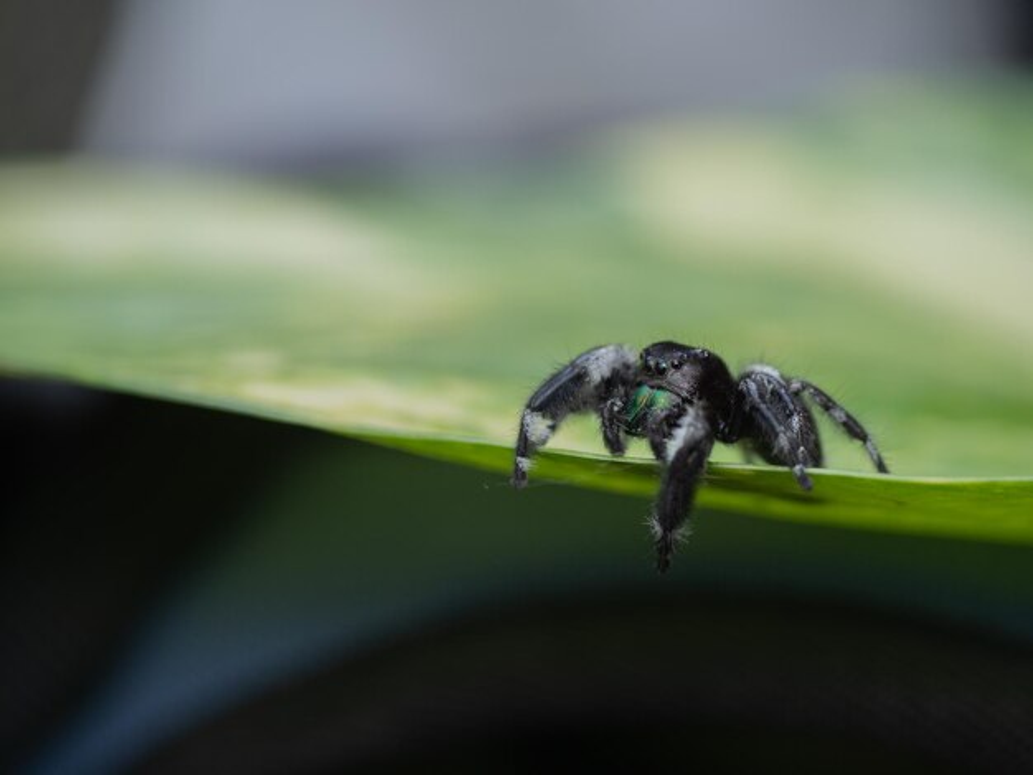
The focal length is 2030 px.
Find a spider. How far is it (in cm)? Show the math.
Pixel: (682, 418)
Endpoints: (527, 408), (870, 437)
Size in pixels = sqrt((870 - 527)^2 + (437 - 408)^2) = 344 px
Physical size ≈ 1.4 cm
Depth = focal length * physical size / size in pixels = 2030 * 1.4 / 344 = 8.3 cm
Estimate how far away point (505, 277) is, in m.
0.107
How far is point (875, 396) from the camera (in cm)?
8.8
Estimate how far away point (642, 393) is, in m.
0.083
